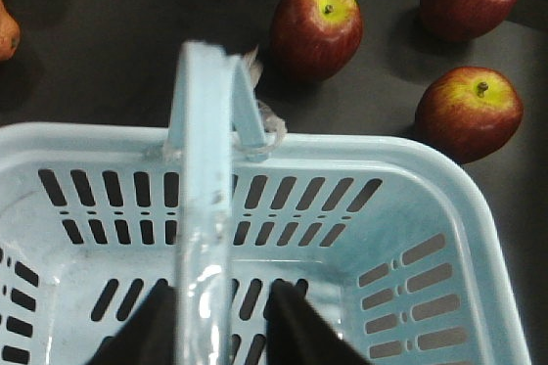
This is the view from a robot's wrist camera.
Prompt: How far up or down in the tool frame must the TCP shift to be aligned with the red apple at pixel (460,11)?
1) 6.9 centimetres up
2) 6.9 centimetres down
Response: 1

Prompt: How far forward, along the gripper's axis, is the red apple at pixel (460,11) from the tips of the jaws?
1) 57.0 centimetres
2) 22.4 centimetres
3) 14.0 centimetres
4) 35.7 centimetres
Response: 4

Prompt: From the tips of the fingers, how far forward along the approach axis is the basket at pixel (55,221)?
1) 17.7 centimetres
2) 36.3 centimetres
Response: 1

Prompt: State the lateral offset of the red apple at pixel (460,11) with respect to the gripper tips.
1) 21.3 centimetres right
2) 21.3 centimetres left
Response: 1

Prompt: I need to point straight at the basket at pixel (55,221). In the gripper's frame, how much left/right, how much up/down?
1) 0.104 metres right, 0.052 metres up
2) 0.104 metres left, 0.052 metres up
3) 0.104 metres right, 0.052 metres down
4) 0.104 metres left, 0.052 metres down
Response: 4

